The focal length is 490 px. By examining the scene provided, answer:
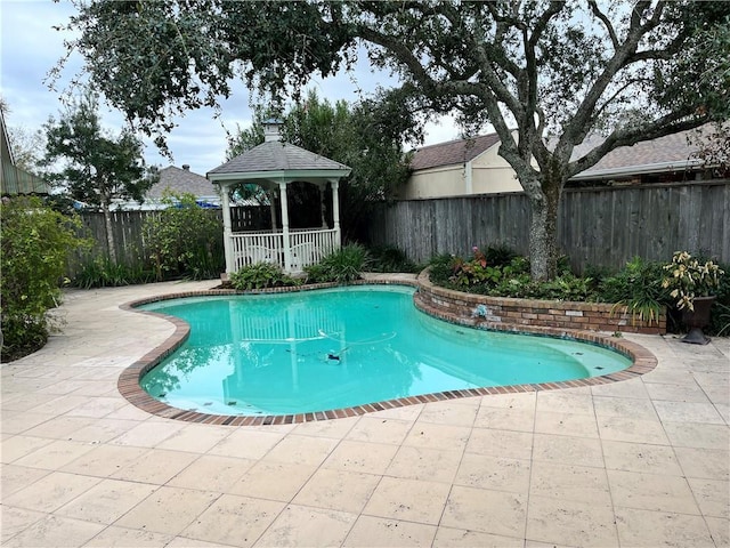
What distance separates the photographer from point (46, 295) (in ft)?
22.4

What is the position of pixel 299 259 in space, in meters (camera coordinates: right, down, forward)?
(-1.71, -0.37, 12.66)

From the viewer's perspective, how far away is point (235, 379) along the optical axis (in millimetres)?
6164

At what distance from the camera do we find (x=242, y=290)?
38.0ft

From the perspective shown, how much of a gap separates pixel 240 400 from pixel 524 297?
182 inches

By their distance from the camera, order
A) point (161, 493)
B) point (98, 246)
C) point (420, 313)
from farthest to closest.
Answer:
point (98, 246) → point (420, 313) → point (161, 493)

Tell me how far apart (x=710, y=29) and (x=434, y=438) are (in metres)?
6.05

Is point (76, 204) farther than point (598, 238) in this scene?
Yes

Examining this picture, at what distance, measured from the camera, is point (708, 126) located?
11008mm

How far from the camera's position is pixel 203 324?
9.13m

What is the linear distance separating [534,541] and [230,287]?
33.8 ft

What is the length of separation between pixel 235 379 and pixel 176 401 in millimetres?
971

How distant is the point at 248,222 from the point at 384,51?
8.50m

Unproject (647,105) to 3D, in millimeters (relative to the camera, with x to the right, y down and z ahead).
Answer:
(4615, -2751, 7938)

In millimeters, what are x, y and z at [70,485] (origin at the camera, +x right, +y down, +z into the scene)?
(-1942, 1393, 3197)

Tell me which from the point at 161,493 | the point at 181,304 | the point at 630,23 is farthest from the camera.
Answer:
the point at 181,304

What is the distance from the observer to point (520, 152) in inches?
325

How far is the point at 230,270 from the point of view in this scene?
41.3 feet

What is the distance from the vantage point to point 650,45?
296 inches

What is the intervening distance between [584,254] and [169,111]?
22.7 feet

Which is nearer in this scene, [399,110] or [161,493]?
[161,493]

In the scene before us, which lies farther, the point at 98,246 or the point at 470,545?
the point at 98,246

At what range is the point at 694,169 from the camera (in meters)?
10.6
